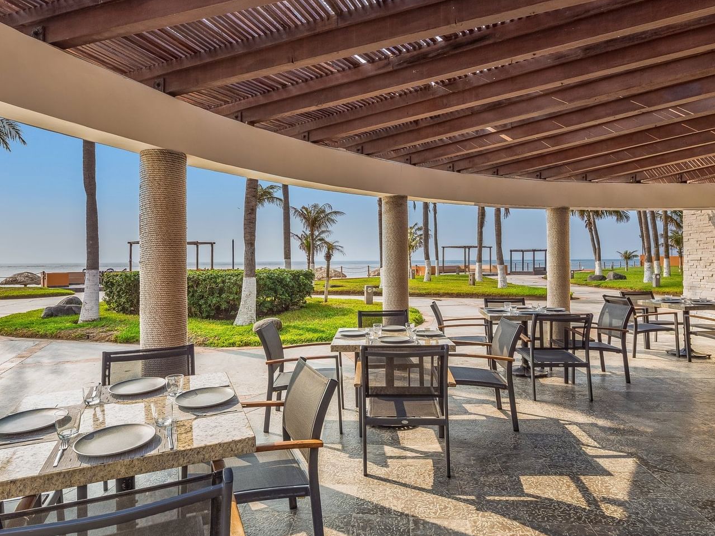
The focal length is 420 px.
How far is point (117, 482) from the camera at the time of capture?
201 cm

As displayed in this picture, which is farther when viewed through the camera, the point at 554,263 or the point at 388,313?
the point at 554,263

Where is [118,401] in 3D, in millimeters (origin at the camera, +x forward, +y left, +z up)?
(2097, 1194, -668)

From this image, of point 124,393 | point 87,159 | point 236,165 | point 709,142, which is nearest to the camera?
point 124,393

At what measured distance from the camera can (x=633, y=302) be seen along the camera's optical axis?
6.75 meters

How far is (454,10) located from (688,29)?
178cm

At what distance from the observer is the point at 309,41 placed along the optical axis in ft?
9.71

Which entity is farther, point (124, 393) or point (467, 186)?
point (467, 186)

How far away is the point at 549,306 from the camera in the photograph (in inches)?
287

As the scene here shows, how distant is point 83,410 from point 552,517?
247 centimetres

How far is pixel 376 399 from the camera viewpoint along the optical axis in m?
3.08

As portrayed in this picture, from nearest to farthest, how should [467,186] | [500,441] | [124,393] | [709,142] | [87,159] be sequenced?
[124,393] < [500,441] < [709,142] < [467,186] < [87,159]

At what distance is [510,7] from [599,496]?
289 cm

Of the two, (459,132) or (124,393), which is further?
(459,132)

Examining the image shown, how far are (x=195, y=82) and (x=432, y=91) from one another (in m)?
2.10

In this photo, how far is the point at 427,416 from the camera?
281cm

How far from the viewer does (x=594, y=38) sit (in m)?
2.81

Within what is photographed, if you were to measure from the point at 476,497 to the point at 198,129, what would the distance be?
12.0 feet

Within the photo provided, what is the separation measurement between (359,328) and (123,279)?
831 centimetres

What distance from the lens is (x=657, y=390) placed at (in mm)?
4558

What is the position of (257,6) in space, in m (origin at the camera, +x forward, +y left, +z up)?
(2.29, 0.54, 1.43)

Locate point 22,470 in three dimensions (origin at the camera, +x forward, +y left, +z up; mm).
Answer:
(1385, 1111, -673)

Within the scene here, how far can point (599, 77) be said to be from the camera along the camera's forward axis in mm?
3810
